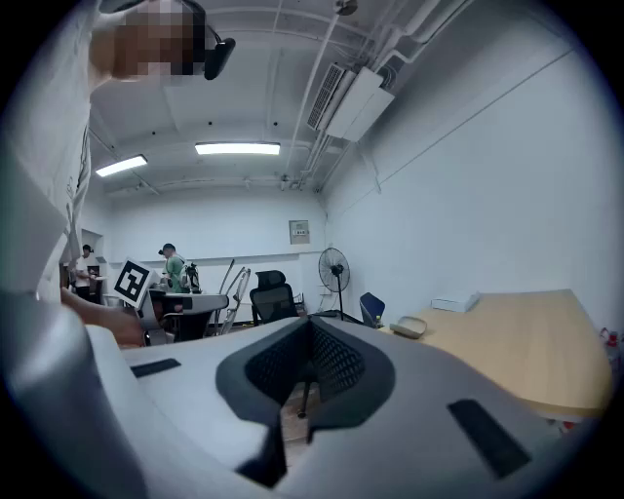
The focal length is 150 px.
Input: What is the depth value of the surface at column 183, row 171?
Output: 225.3cm
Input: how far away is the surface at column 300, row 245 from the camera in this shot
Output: 319.7cm
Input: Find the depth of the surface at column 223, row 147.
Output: 158.4cm
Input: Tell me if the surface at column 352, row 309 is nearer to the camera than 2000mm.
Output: no
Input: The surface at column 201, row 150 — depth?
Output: 151.3cm
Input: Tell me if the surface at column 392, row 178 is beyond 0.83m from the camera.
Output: yes
